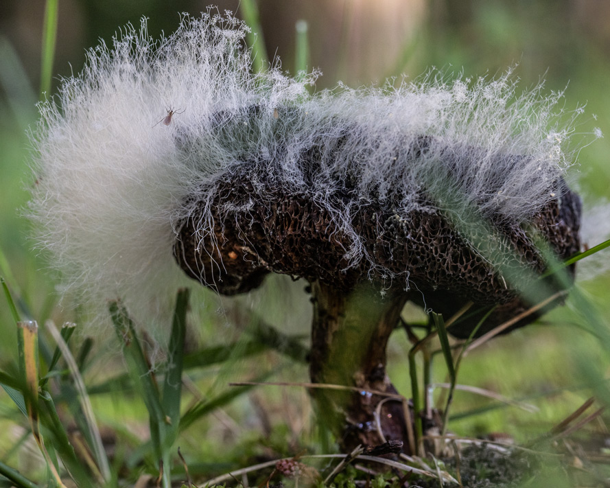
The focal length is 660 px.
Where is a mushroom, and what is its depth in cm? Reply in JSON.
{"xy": [301, 195], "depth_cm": 10.2}
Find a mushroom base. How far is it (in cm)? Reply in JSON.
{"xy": [356, 366], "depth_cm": 12.4}
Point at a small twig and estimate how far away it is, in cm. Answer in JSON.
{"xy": [319, 386], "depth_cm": 12.5}
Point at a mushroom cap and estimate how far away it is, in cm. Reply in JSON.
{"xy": [382, 241], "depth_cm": 9.9}
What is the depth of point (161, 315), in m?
0.135
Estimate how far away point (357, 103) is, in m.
0.107
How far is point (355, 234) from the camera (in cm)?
9.9
